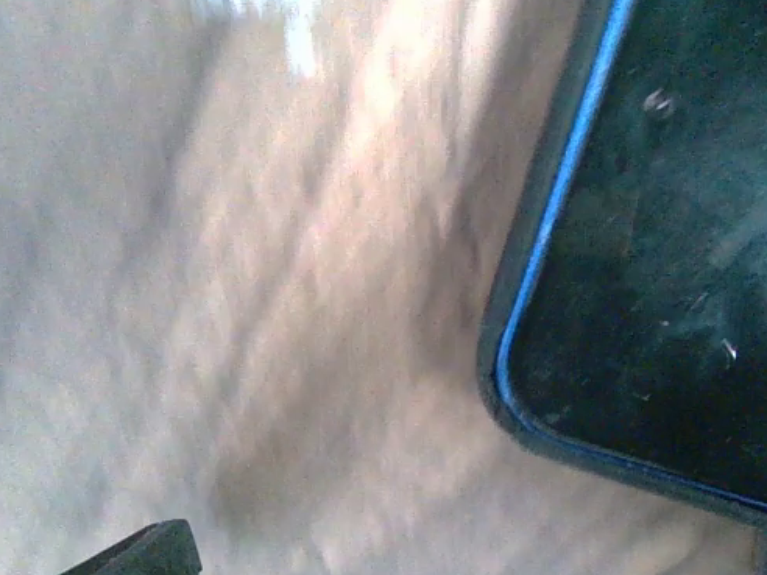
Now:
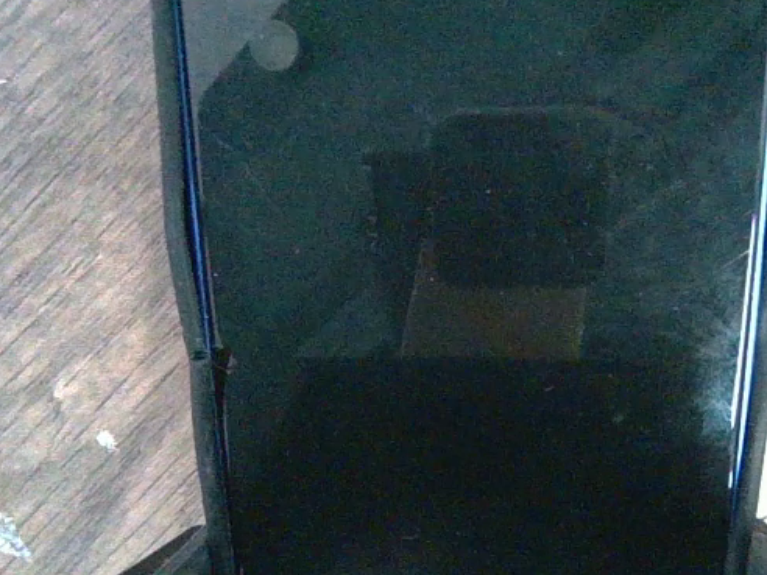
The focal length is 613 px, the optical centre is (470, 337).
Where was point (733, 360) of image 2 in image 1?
out of view
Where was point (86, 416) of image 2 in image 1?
out of view
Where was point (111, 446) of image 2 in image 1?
out of view
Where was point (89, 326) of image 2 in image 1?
out of view
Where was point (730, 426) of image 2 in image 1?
out of view
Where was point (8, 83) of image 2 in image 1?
out of view
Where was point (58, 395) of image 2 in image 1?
out of view
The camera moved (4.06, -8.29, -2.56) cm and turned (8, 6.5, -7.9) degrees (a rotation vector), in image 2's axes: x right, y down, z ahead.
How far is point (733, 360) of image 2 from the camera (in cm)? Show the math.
Match in image 1: out of view, so can't triangulate
Estimated depth: about 8.2 cm
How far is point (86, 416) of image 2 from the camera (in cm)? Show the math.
Match in image 1: out of view, so can't triangulate
Estimated depth: about 9.3 cm
